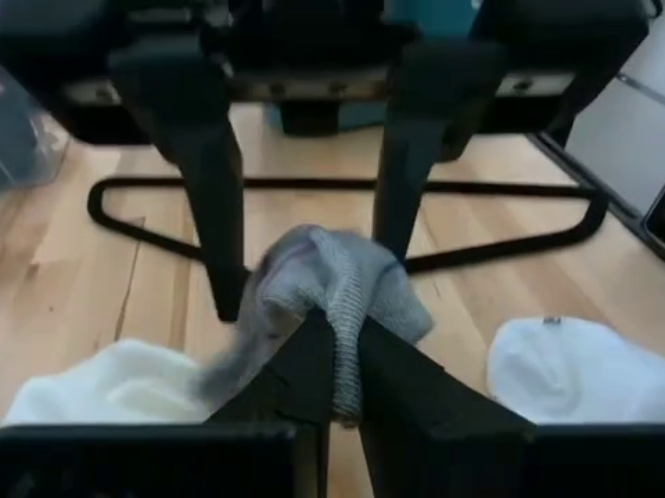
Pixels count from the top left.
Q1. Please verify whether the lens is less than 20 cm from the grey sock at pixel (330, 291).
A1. Yes

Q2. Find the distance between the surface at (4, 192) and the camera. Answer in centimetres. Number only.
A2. 42.1

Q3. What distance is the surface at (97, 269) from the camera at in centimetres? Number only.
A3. 32.9

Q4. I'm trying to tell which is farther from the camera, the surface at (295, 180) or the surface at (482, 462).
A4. surface at (295, 180)

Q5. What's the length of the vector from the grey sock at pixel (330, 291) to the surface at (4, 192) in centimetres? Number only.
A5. 45.4

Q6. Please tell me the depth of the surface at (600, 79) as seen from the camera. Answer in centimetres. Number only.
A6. 14.4

